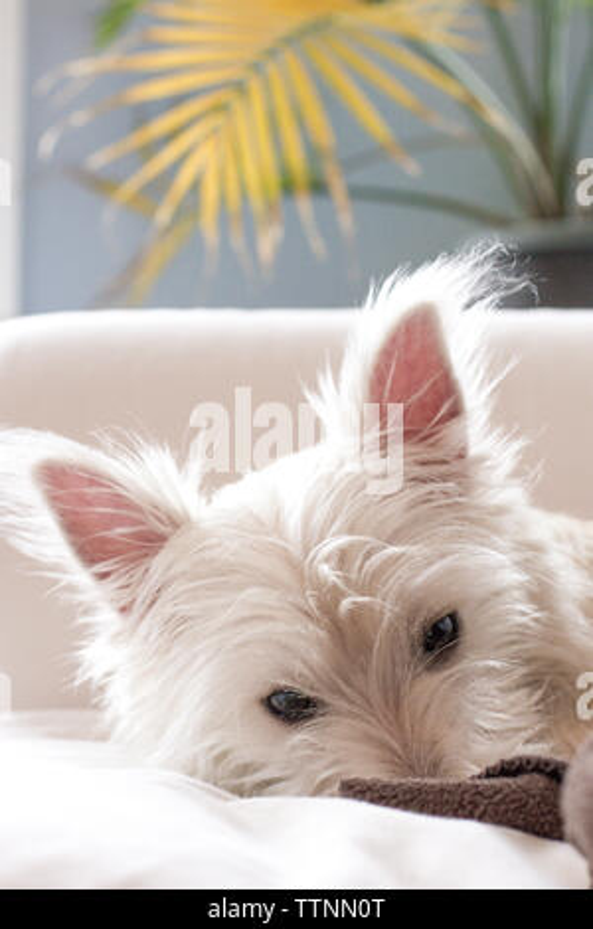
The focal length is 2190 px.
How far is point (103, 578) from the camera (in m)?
0.826
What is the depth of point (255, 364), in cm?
100.2
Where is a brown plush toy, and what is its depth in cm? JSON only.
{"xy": [481, 795], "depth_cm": 67.7}
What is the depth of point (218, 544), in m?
0.790
